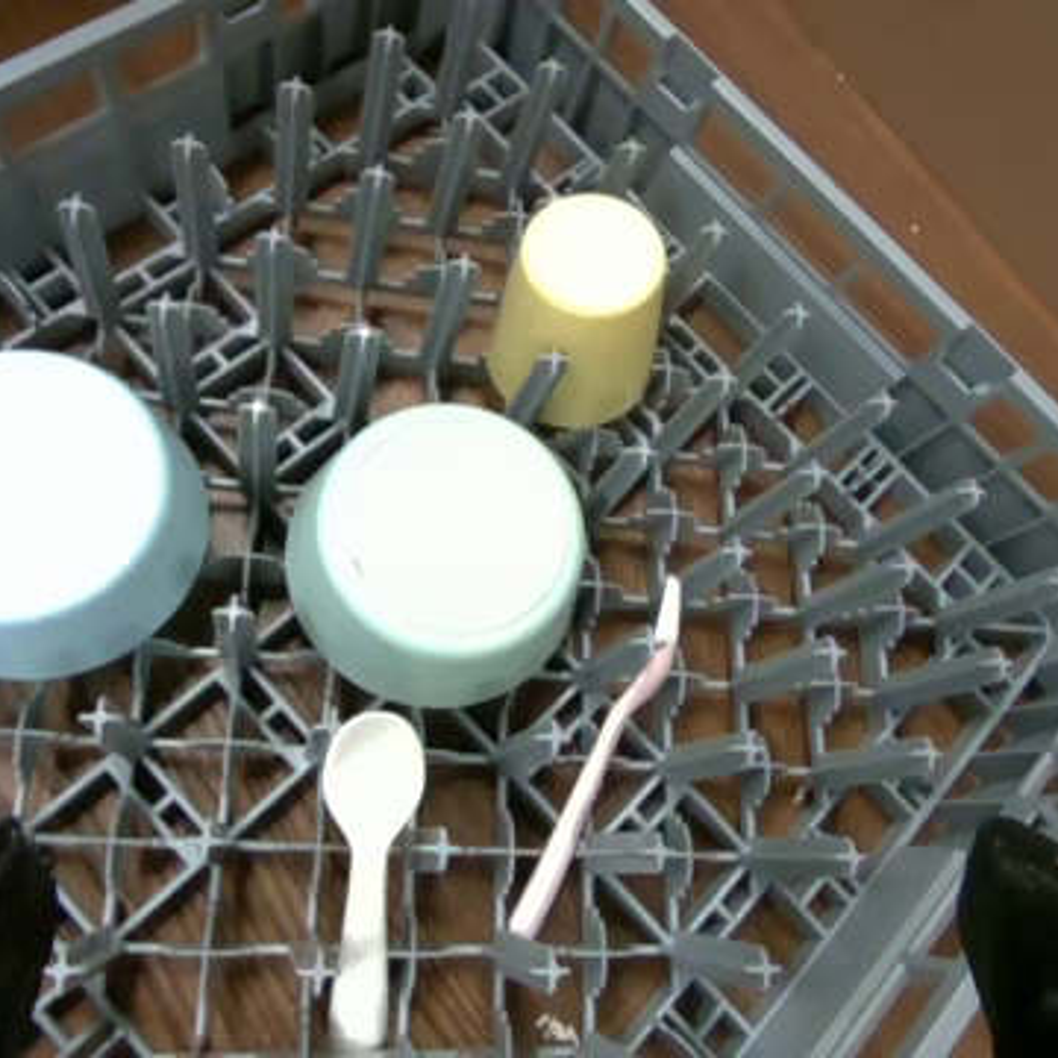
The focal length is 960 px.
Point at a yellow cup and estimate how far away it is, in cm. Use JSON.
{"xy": [583, 295], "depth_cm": 37.0}
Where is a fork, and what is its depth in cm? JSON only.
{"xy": [583, 800], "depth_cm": 37.8}
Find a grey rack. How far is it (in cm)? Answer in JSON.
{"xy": [1035, 442], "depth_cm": 42.9}
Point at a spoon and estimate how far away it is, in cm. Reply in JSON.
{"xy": [371, 853], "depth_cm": 36.0}
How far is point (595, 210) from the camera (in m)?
0.38
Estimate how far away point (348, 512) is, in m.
0.34
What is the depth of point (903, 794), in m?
0.44
